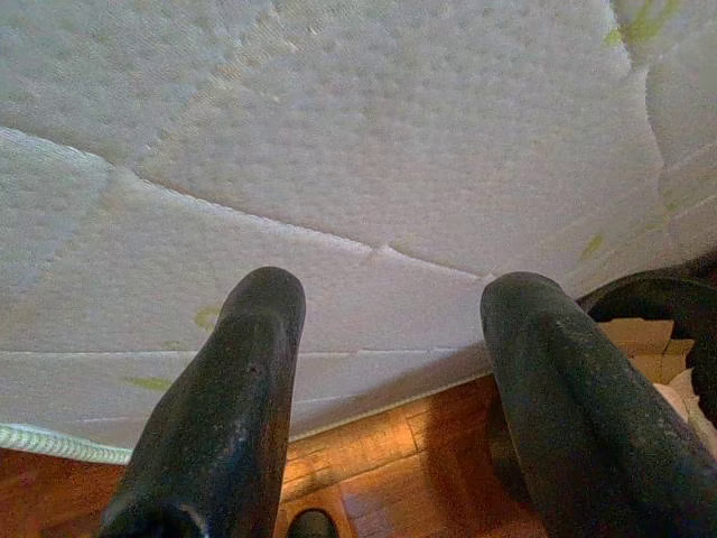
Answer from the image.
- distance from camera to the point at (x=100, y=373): 8.8 inches
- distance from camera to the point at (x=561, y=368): 2.7 inches
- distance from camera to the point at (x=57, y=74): 3.6 inches
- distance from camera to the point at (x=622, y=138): 7.2 inches
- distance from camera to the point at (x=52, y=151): 4.2 inches
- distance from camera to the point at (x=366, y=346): 13.1 inches
